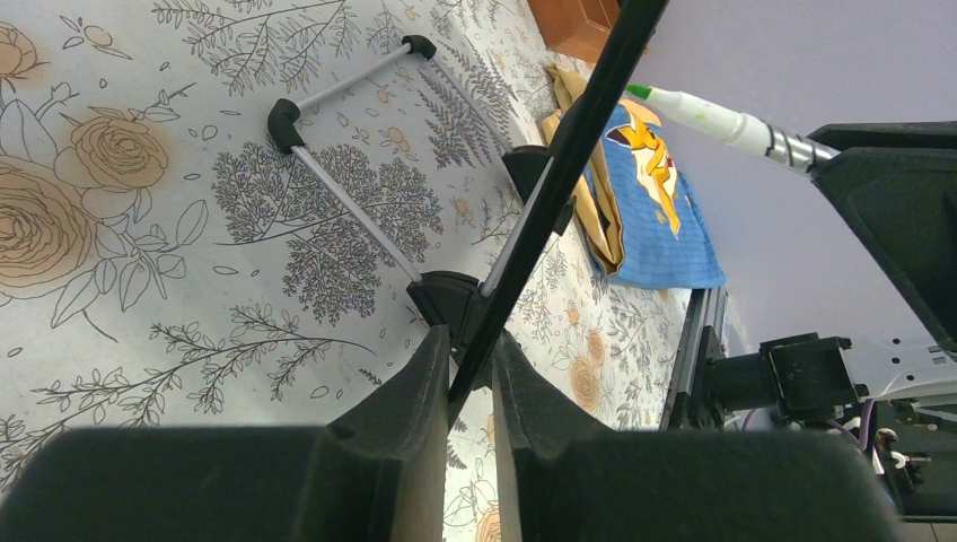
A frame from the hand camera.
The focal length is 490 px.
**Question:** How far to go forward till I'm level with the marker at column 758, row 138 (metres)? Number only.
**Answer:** 0.039

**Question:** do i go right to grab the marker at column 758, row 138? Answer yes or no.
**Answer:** Yes.

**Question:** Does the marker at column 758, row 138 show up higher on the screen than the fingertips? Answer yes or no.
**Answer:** Yes.

